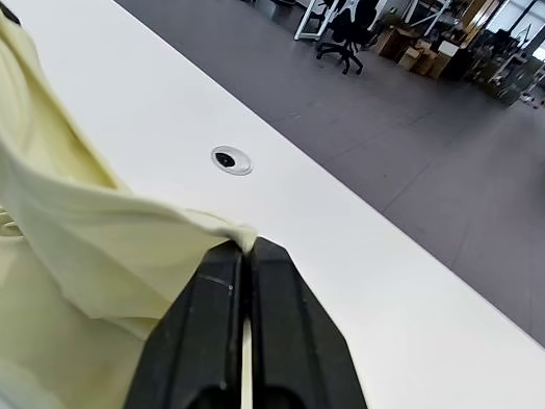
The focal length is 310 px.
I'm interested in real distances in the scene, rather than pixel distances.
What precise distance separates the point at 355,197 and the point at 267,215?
16.8 centimetres

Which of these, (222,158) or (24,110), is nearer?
(24,110)

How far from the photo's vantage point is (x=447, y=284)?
0.410 metres

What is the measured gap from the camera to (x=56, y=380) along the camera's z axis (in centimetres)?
17.4

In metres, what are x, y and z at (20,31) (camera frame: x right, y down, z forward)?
(-0.115, -0.079, 0.141)

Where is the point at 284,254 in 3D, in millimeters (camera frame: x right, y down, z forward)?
(3, 13, 80)

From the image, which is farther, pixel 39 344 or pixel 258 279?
pixel 39 344

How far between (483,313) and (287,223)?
0.263 meters

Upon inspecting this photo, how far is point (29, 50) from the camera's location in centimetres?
14.2

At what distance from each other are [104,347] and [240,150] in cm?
30.8

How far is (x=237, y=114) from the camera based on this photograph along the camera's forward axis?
51.3 centimetres

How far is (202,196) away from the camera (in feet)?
1.146

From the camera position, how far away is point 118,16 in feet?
1.966

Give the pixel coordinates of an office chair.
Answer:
[354, 9]

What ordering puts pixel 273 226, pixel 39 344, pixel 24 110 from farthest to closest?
pixel 273 226
pixel 39 344
pixel 24 110

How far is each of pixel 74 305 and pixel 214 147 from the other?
0.269 m

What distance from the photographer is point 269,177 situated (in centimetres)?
42.5

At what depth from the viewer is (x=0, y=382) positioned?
0.528ft
